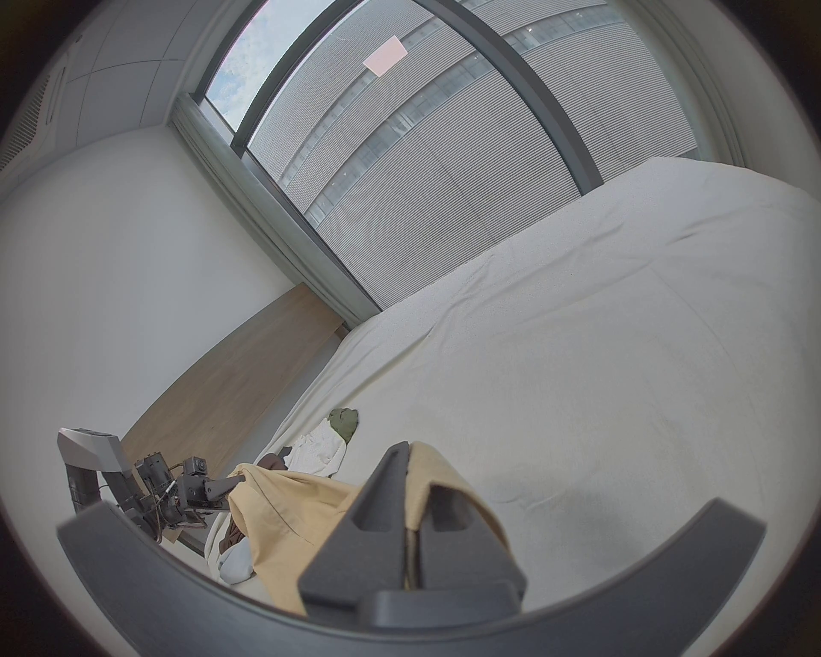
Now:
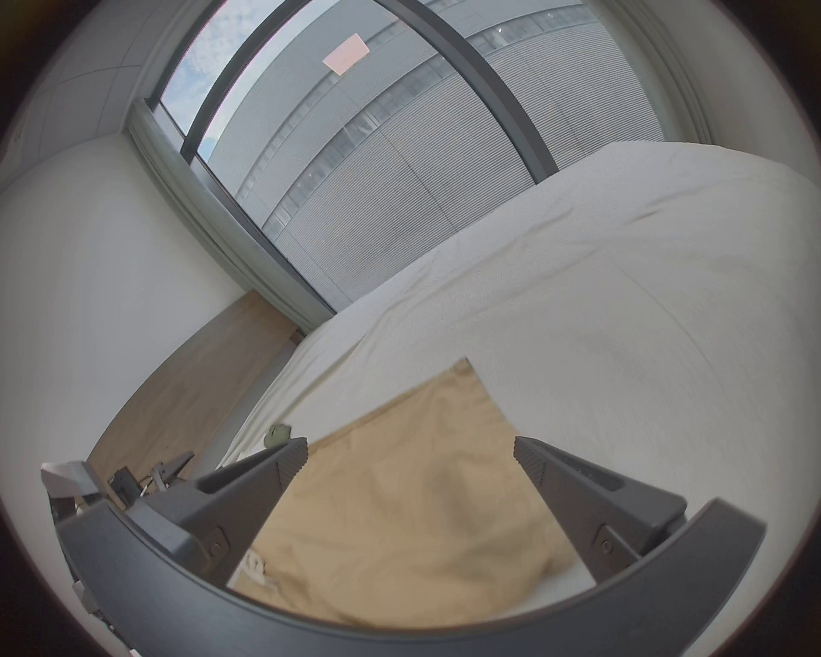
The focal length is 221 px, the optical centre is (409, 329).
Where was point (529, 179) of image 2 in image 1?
[572, 185]
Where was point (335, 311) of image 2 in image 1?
[381, 307]
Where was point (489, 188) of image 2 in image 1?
[536, 195]
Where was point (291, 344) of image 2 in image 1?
[336, 336]
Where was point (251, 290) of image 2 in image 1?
[301, 283]
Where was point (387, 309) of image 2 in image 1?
[447, 307]
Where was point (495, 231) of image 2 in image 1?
[550, 239]
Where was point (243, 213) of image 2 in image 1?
[293, 208]
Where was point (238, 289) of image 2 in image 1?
[288, 281]
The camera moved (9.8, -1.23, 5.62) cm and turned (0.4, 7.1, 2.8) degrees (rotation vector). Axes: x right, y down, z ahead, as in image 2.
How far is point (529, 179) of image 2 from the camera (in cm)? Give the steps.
In image 1: (572, 185)
Lens distortion: too large to triangulate
Depth ≈ 83.5 cm
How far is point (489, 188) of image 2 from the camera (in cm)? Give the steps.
In image 1: (536, 195)
Lens distortion: too large to triangulate
Depth ≈ 89.4 cm
